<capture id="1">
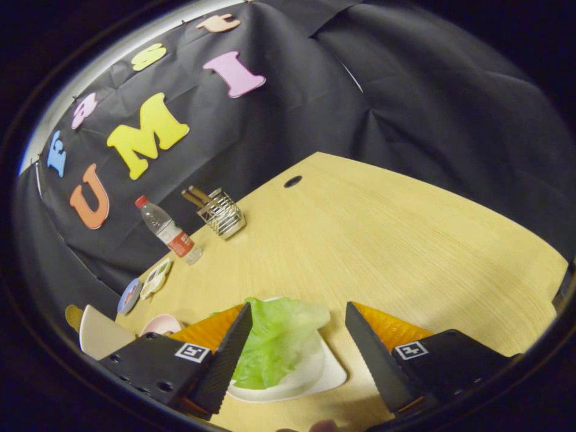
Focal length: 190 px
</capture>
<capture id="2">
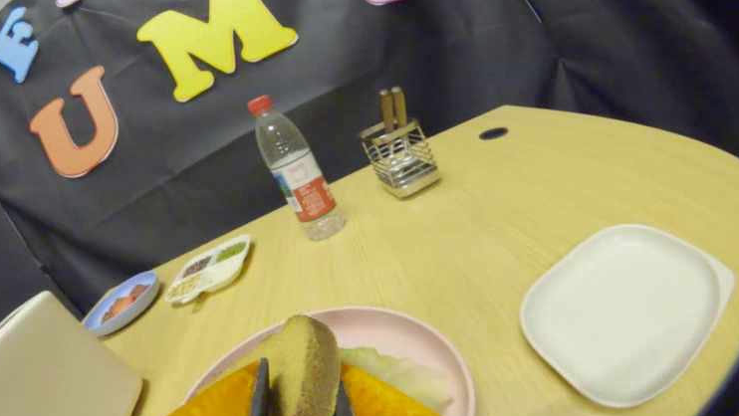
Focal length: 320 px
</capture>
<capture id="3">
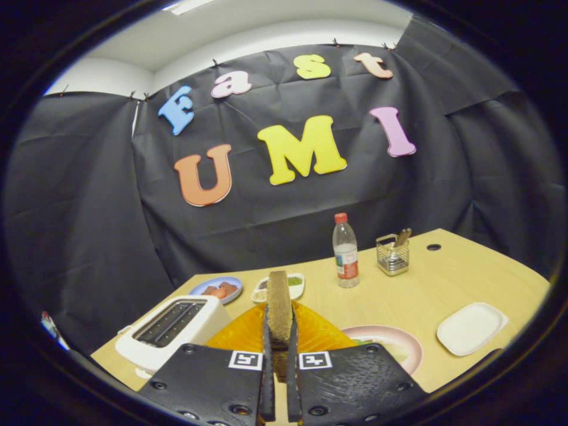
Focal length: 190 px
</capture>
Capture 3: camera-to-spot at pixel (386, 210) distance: 816 millimetres.
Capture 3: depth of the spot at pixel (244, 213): 870 millimetres.
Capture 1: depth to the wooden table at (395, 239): 210 millimetres.
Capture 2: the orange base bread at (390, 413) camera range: 89 millimetres.
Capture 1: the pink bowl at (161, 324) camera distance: 260 millimetres.
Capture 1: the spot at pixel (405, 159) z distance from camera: 724 millimetres.
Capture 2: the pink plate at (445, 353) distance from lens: 161 millimetres.
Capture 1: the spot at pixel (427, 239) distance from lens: 181 millimetres.
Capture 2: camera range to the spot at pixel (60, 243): 621 millimetres.
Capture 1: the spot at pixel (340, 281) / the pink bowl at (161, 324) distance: 365 millimetres.
